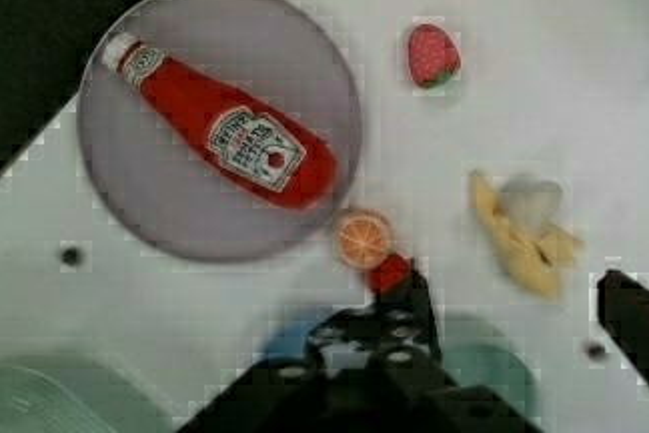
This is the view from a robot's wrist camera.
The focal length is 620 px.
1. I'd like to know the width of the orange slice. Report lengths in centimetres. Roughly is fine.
5 centimetres.
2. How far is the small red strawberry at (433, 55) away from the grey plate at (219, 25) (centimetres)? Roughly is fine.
19 centimetres.
